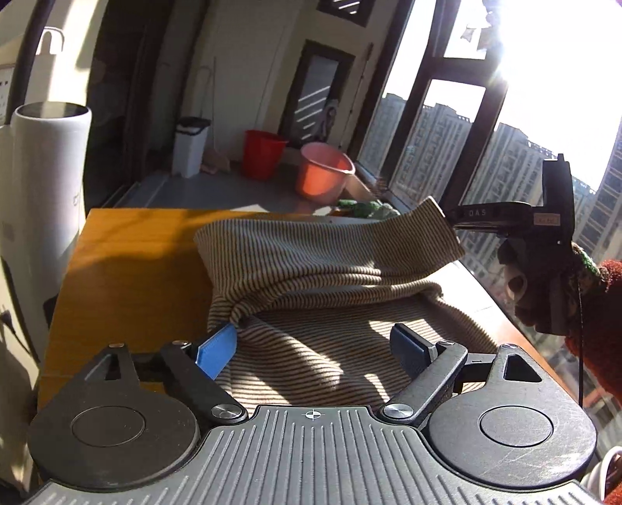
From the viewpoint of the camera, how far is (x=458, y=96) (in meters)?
1.31

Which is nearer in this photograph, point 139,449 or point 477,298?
point 139,449

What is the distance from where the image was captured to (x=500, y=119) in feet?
3.43

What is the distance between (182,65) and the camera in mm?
1702

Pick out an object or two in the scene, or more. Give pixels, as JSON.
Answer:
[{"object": "sweater", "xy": [342, 346]}, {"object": "sleeve", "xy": [331, 253]}]

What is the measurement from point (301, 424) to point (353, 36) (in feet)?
8.59

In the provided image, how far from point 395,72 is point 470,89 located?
3.091ft

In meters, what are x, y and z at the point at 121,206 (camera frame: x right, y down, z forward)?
(-0.925, -0.241, 1.195)

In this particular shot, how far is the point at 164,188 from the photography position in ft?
5.10

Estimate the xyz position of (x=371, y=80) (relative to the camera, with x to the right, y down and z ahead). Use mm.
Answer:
(509, -1490, 2114)

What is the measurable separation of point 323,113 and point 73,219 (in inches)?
91.42

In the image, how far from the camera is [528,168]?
3.146ft

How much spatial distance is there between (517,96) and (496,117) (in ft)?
0.55

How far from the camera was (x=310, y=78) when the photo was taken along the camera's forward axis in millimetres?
2069

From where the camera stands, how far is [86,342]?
6.59 inches

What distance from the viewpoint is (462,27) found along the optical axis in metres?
1.15

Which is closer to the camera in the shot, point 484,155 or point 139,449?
point 139,449

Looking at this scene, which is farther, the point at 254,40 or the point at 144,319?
the point at 254,40
